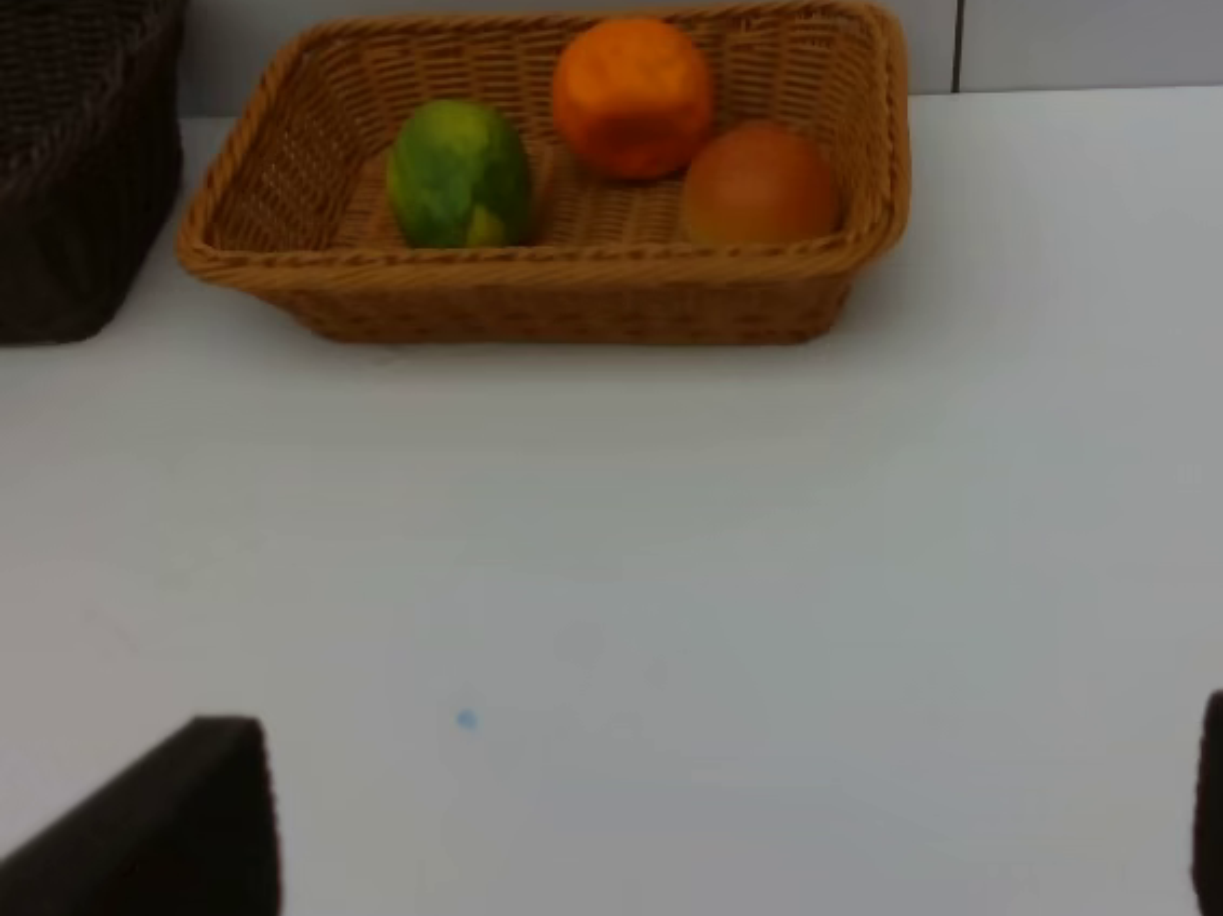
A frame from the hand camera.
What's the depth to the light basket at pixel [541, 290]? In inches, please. 19.5in
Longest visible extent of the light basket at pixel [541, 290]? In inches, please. 11.3in
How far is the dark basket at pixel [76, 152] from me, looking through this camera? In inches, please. 20.4in
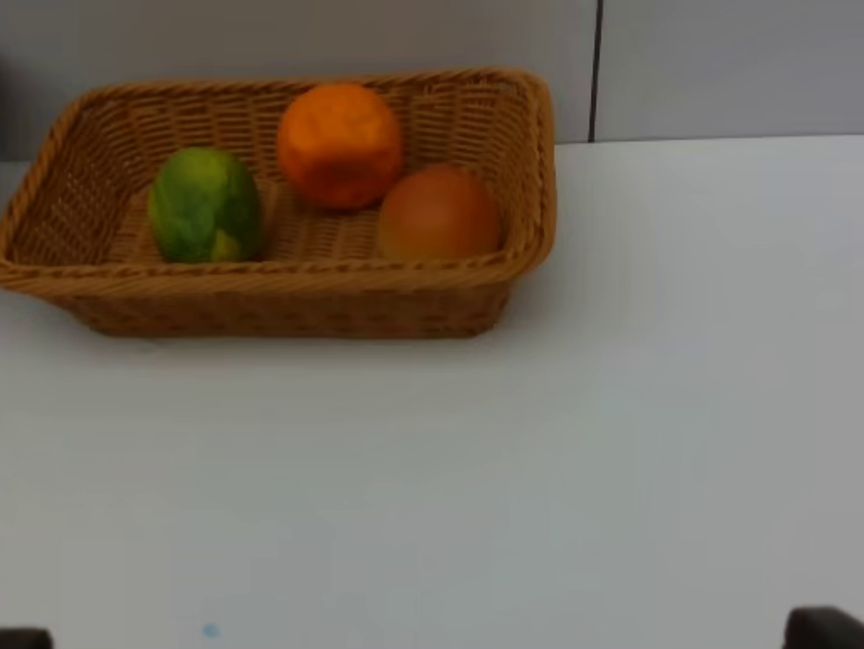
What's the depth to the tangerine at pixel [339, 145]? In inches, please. 22.4in
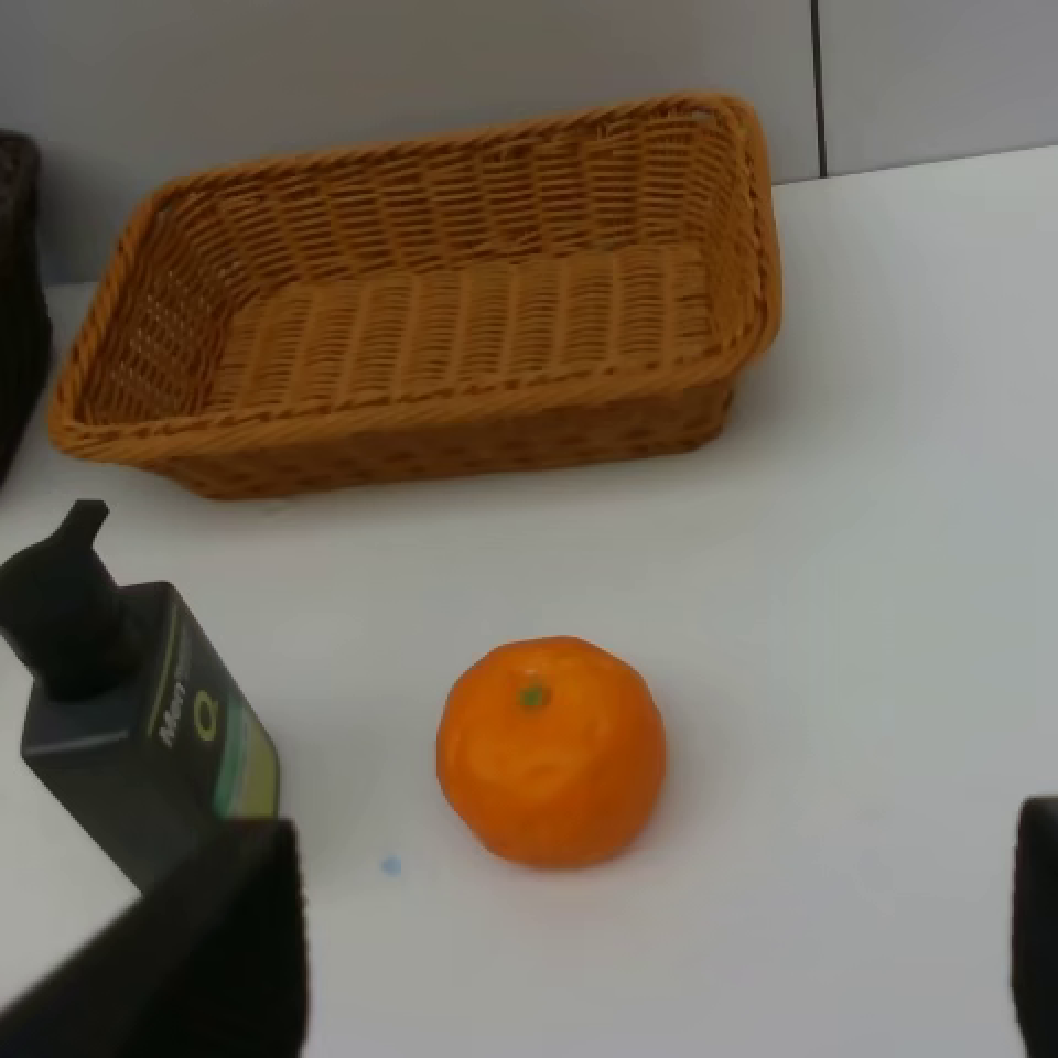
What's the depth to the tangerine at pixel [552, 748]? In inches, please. 15.4in
